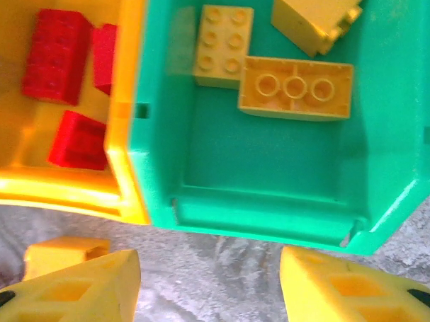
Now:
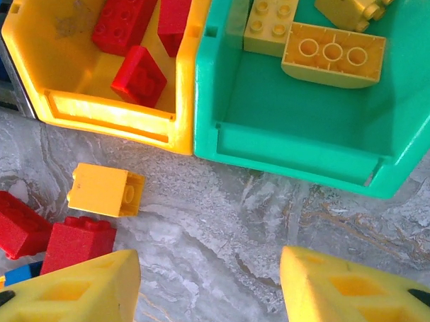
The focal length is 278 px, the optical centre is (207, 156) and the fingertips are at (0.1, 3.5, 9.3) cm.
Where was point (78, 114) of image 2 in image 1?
[17, 193]
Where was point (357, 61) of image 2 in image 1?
[323, 95]
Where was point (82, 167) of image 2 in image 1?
[33, 251]
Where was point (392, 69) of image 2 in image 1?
[362, 102]
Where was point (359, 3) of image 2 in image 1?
[319, 28]
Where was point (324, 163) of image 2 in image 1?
[295, 226]
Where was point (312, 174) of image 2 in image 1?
[284, 238]
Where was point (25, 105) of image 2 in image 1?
out of view
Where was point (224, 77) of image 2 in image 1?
[173, 140]
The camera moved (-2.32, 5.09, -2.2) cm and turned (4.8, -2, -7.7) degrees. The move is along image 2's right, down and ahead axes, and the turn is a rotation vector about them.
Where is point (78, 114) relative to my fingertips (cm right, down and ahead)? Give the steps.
Match in image 1: (17, 193)
Lens distortion: small
Without the rotation = (17, 193) rotated by (-4.8, 2, 7.7) degrees = (24, 191)
Shift in y = 191 - 114 = 77 px
Pixels from centre = 191 - 156 = 35 px
Depth = (focal length * move down - pixels from centre * move ahead) / shift = (278 * 5.09 - 35 * (-2.2)) / 77 = (1415.02 - (-77)) / 77 = 1492.02 / 77 = 19.4 cm
Right of the camera = (x - centre x) * depth / focal length = (78 - 207) * 19.4 / 278 = -9.0 cm
Down from the camera = (y - centre y) * depth / focal length = (114 - 156) * 19.4 / 278 = -2.9 cm
Offset = (right, down, depth) - fingertips = (-9.0, -2.9, 19.4) - (0.1, 3.5, 9.3) = (-9.1, -6.4, 10.1) cm
If I closed now, would that point be between the fingertips? no
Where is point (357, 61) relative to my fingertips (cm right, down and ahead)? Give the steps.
Match in image 1: (323, 95)
Lens distortion: small
Without the rotation = (323, 95) rotated by (-4.8, 2, 7.7) degrees = (339, 135)
Shift in y = 135 - 61 = 74 px
Pixels from centre = 135 - 156 = -21 px
Depth = (focal length * move down - pixels from centre * move ahead) / shift = (278 * 5.09 - (-21) * (-2.2)) / 74 = (1415.02 - 46.2) / 74 = 1368.82 / 74 = 18.5 cm
Right of the camera ≈ 10.1 cm
Down from the camera ≈ -6.5 cm
Offset = (right, down, depth) - fingertips = (10.1, -6.5, 18.5) - (0.1, 3.5, 9.3) = (10.0, -10.0, 9.2) cm
If I closed now, would that point be between the fingertips? no
